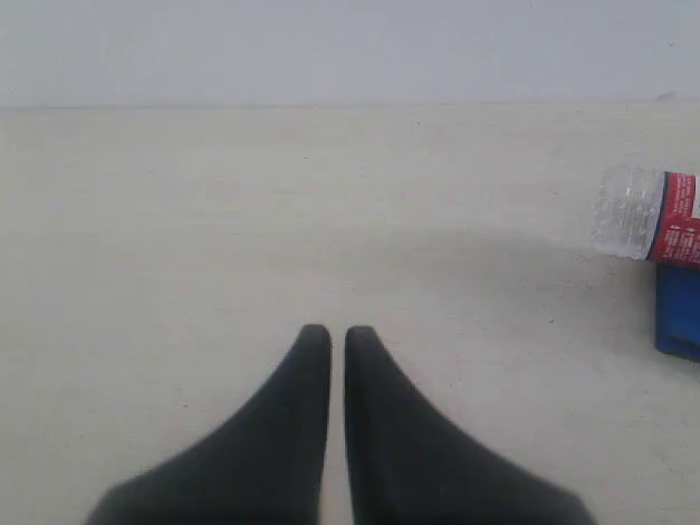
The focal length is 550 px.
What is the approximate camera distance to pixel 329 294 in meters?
0.400

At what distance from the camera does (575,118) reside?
62.4cm

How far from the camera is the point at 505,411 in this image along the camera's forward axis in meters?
0.320

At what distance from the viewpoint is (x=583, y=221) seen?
46.6cm

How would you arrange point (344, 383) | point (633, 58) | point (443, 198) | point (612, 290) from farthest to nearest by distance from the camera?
point (633, 58) > point (443, 198) > point (612, 290) > point (344, 383)

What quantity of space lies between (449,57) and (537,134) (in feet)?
0.442

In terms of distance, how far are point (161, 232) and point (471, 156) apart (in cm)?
31.1

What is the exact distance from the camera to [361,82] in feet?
2.108

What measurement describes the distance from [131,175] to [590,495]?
0.467 meters

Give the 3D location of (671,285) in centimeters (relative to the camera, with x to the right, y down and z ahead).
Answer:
(22.1, 1.5, 38.5)

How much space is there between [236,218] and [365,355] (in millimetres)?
396

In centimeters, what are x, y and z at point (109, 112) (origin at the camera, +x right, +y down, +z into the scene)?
(-29.0, -18.2, 66.0)

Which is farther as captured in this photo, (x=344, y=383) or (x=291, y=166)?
(x=291, y=166)

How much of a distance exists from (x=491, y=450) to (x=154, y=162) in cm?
42.8

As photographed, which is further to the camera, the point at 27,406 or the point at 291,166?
the point at 291,166

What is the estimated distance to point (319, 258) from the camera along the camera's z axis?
433 mm

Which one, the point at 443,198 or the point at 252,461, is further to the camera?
the point at 443,198

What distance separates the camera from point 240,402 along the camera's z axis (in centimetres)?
32.8

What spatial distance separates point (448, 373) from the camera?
34.1cm

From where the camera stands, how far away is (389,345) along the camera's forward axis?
36.0 cm

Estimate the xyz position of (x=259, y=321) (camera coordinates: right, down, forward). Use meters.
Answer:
(-0.062, 0.040, 0.380)

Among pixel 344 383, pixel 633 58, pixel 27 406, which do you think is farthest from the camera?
pixel 633 58
